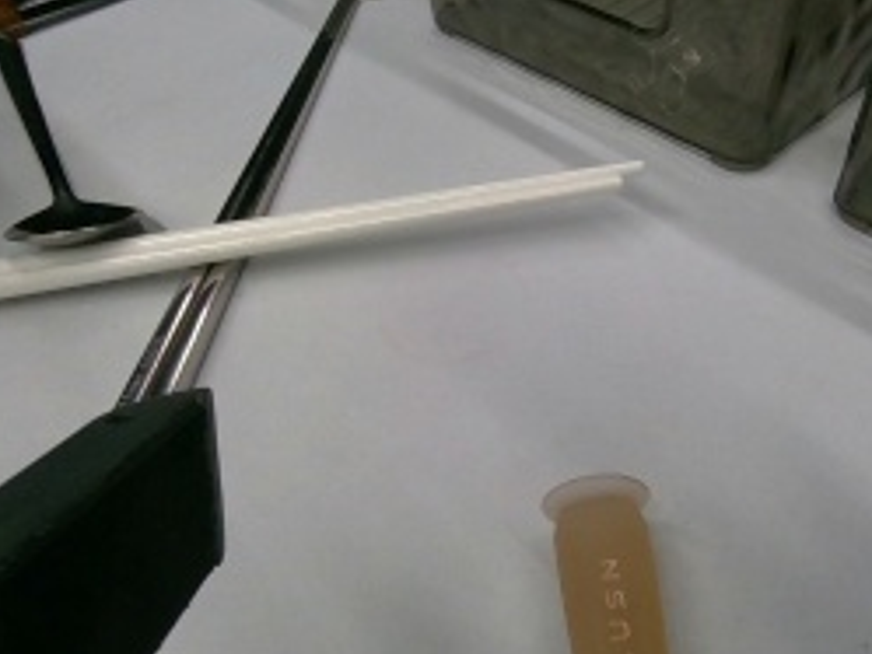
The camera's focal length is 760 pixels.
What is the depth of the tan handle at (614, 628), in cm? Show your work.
True size: about 1.6 cm
Endpoints: (572, 636), (662, 621)
Apparent size = sqrt((662 - 572)^2 + (636 - 621)^2) = 91 px
Depth = focal length * true size / apparent size = 760 * 1.6 / 91 = 13.4 cm
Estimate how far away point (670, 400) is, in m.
0.174
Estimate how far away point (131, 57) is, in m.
0.302
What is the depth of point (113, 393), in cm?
19.0
